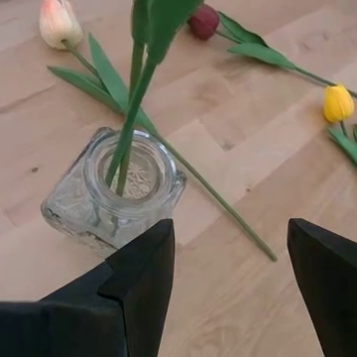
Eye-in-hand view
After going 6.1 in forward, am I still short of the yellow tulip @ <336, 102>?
yes
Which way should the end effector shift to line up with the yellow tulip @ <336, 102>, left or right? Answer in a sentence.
To grasp the yellow tulip @ <336, 102>, the jaws have to slide right.
